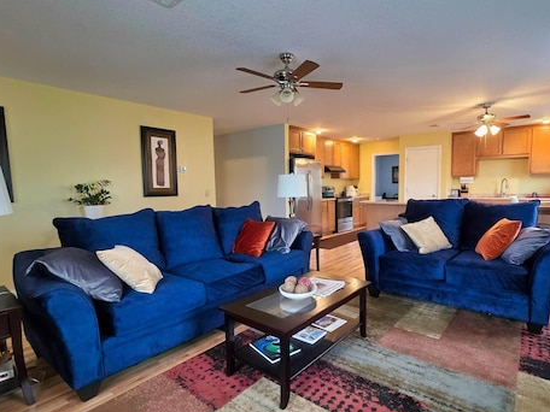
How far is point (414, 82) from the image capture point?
3449 millimetres

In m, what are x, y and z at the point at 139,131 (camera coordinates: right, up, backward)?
(-1.87, 1.03, -4.64)

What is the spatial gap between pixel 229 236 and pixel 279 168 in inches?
124

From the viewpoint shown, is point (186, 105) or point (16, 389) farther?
point (186, 105)

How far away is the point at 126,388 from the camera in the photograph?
196 cm

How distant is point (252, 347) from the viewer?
2031 mm

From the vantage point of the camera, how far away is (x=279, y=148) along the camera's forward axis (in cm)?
620

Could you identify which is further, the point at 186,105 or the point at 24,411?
the point at 186,105

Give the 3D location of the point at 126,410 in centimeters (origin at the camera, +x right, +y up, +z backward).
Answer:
(-79, -110, -176)

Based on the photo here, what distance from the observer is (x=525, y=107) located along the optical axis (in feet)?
14.6

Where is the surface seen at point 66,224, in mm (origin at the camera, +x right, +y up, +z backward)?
(-1552, -146, -2536)

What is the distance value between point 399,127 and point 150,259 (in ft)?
17.0

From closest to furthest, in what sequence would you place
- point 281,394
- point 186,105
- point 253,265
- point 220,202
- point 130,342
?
point 281,394, point 130,342, point 253,265, point 186,105, point 220,202

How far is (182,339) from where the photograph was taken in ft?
7.70

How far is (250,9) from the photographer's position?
2135 mm

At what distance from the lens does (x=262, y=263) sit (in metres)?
2.95

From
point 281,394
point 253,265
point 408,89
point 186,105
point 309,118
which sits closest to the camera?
point 281,394

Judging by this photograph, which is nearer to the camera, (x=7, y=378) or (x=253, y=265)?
(x=7, y=378)

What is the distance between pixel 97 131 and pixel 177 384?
3.48m

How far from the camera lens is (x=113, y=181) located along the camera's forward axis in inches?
174

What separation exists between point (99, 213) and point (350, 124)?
431 cm

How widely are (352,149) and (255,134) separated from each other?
3021 millimetres

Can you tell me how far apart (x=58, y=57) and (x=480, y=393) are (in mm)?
4091
